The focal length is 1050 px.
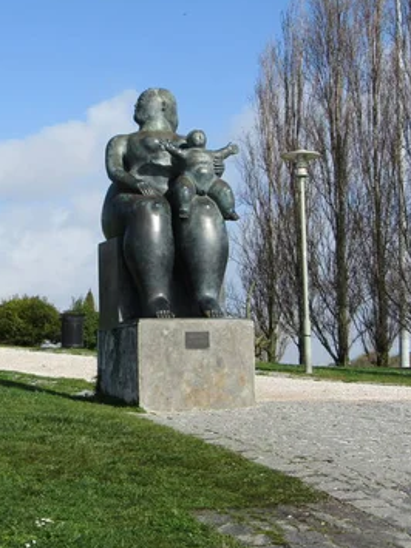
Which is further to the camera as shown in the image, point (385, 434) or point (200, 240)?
point (200, 240)

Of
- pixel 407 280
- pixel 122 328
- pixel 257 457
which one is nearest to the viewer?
pixel 257 457

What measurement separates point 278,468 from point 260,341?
2142 centimetres

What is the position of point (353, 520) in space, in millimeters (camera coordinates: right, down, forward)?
(713, 1198, 5149)

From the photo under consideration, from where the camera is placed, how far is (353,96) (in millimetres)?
27294

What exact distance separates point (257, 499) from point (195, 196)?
4.74 m

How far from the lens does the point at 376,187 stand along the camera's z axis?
26.8 m

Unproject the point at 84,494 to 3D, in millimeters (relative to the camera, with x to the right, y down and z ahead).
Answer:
(-615, 1120, 5317)

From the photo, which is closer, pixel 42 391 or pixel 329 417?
pixel 329 417

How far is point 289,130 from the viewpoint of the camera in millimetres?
28107

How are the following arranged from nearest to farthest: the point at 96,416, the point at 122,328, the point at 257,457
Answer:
1. the point at 257,457
2. the point at 96,416
3. the point at 122,328

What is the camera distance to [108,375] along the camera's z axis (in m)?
10.3

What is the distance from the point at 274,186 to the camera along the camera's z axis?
28.0m

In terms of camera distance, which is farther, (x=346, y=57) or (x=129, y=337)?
(x=346, y=57)

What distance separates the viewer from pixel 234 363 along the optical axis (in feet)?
31.5

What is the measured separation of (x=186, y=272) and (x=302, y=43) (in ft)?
63.8

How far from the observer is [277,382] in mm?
14785

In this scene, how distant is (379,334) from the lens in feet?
88.4

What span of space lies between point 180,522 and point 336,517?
2.68 ft

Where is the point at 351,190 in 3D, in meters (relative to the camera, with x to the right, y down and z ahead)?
(3.72, -2.13, 27.05)

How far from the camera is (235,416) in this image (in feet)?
28.9

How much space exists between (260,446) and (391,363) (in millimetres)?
22625

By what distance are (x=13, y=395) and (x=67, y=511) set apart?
4.98 metres
